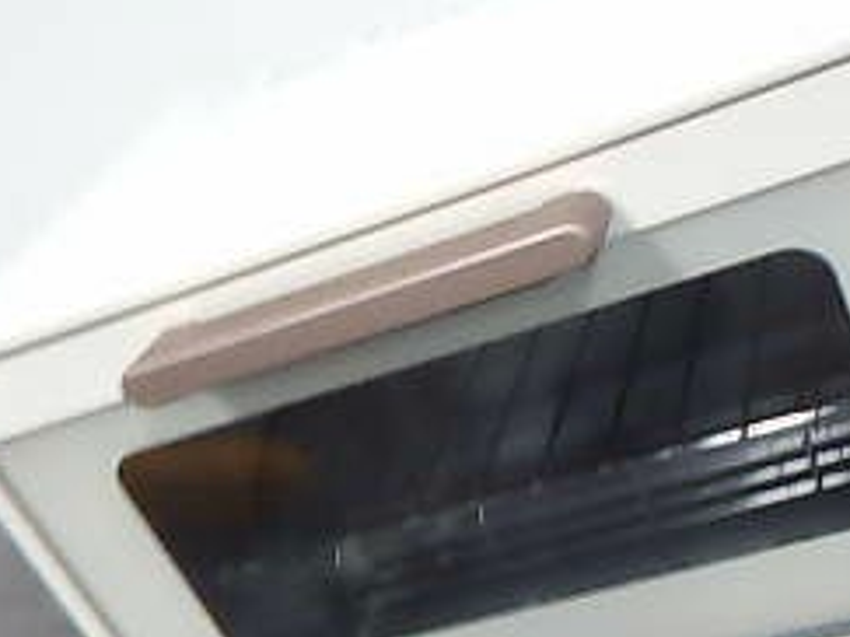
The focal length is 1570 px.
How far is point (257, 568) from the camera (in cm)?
47.8
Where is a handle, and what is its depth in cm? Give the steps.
Location: (505, 257)
Edges: (124, 384), (608, 220)
Span in pixels = sqrt((608 - 124)^2 + (384 - 220)^2) = 511 px
Real span: about 13.3 cm
Distance from the camera = focal length * real span / span in pixels = 1570 * 13.3 / 511 = 40.9 cm
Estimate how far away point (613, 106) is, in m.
0.391
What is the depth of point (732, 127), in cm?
37.8
